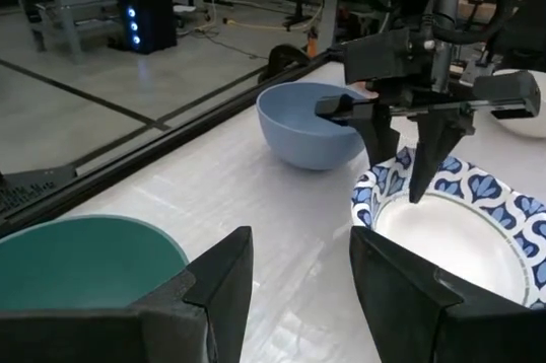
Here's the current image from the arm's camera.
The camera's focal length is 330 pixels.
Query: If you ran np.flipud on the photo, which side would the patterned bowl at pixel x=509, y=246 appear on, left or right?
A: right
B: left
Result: A
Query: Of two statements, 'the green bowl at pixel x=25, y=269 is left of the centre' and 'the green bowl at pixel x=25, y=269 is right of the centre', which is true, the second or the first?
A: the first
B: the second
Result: A
